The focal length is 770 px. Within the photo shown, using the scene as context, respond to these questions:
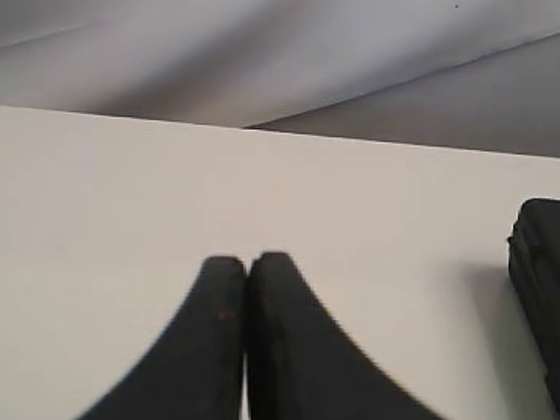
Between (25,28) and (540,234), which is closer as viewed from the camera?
(540,234)

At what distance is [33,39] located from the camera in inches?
36.33

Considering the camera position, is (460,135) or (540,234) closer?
(540,234)

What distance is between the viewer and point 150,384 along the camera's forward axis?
0.08m

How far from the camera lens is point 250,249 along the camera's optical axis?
0.53 metres

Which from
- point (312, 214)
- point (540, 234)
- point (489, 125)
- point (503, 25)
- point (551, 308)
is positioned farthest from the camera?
point (489, 125)

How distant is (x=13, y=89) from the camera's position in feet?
3.15

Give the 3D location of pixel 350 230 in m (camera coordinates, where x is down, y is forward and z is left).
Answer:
(0.014, 0.563, -0.051)

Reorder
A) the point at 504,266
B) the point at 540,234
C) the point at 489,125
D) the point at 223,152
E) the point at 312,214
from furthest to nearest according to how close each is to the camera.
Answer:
the point at 489,125 → the point at 223,152 → the point at 312,214 → the point at 504,266 → the point at 540,234

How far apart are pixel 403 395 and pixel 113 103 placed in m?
0.92

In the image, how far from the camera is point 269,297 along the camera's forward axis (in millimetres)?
101

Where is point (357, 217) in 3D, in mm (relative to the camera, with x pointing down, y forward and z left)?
(5, 579, -58)

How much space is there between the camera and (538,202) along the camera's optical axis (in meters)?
0.49

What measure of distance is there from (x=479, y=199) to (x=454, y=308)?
0.514ft

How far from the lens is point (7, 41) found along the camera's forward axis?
3.042ft

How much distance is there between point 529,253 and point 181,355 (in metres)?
0.41

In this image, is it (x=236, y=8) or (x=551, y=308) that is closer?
(x=551, y=308)

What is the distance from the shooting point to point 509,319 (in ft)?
1.58

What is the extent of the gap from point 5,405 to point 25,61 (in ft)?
2.10

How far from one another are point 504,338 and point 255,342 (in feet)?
1.29

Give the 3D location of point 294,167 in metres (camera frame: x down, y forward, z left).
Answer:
(-0.035, 0.646, -0.012)

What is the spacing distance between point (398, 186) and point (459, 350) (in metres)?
0.20

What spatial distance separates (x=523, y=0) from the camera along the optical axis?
859 mm
